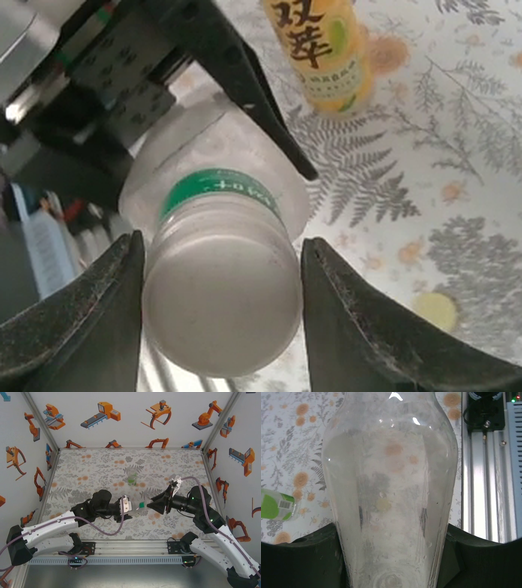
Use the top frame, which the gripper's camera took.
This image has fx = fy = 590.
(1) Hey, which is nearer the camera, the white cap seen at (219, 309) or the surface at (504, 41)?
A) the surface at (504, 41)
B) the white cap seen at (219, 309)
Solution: B)
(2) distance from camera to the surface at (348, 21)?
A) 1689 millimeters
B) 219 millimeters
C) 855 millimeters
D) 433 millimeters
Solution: D)
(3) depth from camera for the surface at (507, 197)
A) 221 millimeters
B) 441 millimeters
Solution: B)
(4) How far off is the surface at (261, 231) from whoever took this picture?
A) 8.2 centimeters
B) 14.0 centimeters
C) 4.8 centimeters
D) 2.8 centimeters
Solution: B)
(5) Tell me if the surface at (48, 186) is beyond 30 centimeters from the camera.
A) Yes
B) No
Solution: B)
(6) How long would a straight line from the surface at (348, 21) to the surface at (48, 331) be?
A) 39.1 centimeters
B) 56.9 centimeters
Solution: A)
